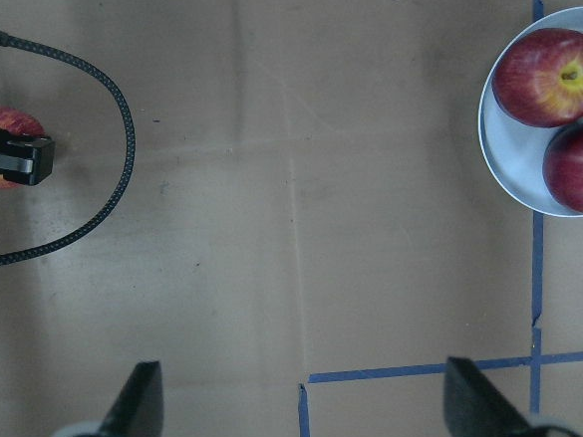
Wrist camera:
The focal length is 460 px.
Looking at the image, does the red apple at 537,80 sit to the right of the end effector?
Yes
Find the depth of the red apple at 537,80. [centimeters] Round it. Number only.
36
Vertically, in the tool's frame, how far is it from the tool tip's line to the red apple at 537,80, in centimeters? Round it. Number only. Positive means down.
-13
